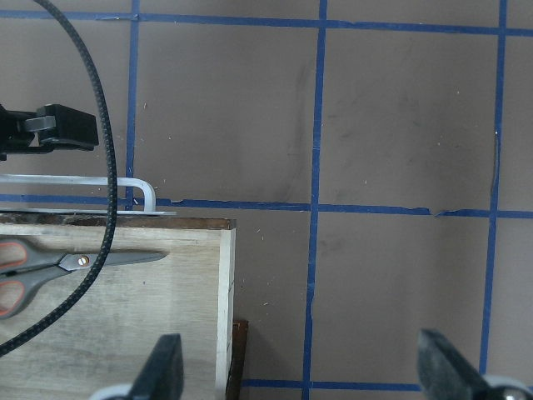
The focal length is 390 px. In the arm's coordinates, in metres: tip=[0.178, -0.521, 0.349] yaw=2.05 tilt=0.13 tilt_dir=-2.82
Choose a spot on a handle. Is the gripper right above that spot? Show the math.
Handle: at (19, 289)
Spot straight below the gripper: (274, 251)
Offset right in the picture ~ -0.260 m
Offset up in the picture ~ -0.019 m
Picture right, in the arm's axes = (cos(yaw), sin(yaw)) = (cos(2.05), sin(2.05)) = (-0.461, 0.887)
Picture up, in the arm's axes = (-sin(yaw), cos(yaw)) = (-0.887, -0.461)
Move = offset right * picture right + offset up * picture up = -0.260 * (-0.461, 0.887) + (-0.019) * (-0.887, -0.461) = (0.137, -0.222) m
Goal = tip + move = (0.178, -0.521) + (0.137, -0.222) = (0.315, -0.743) m
Length of the move = sqrt(0.137**2 + (-0.222)**2) = 0.261 m
Lined up (within 0.02 m)? 0.261 >= 0.02, so no
